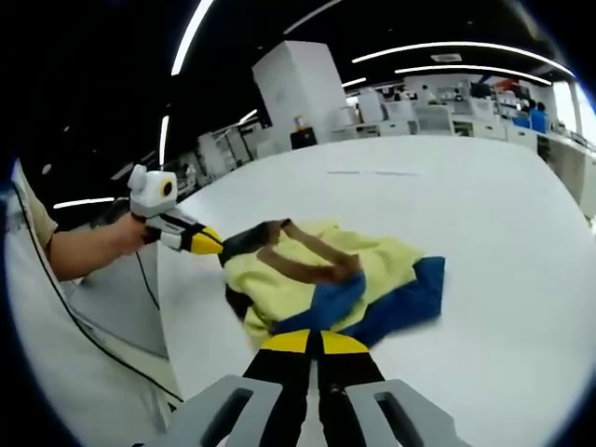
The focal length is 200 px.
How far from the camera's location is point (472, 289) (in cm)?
13.6

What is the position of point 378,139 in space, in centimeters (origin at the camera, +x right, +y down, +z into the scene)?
(35.7, -49.4, 85.5)

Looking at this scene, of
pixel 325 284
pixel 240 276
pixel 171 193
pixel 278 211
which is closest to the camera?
pixel 325 284

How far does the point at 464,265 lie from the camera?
0.16 meters

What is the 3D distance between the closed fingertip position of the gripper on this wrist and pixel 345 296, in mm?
34

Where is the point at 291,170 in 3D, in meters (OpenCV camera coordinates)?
(-0.066, -0.277, 0.781)

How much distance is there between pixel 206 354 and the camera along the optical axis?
0.581 ft

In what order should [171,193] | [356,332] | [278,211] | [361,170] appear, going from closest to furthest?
[356,332]
[171,193]
[278,211]
[361,170]

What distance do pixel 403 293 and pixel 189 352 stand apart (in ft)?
0.83

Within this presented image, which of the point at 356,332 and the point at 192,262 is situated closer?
the point at 356,332

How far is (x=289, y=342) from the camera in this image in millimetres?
90

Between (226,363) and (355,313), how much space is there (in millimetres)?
139

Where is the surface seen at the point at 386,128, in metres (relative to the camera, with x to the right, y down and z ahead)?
(0.960, -1.339, 2.001)

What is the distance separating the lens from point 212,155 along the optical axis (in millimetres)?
5140

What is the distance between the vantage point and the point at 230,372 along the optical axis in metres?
0.15

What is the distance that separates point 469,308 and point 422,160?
466mm

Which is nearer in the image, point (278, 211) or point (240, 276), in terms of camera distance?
point (240, 276)

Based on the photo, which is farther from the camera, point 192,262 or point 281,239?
point 192,262

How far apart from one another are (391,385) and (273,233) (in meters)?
0.22

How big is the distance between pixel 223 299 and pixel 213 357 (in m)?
0.09

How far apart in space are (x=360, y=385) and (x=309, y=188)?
496mm

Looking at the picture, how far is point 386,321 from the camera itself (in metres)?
0.14

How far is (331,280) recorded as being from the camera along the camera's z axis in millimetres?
172

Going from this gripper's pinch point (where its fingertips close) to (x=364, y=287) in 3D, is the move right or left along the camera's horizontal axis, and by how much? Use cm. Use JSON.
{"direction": "right", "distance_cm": 3.8}

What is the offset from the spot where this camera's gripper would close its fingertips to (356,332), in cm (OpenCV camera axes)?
(2.9, 2.2, 1.7)

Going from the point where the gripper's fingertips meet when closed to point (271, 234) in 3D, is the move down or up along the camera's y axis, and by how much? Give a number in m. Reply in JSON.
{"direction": "up", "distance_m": 0.060}

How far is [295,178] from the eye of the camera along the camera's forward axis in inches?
25.71
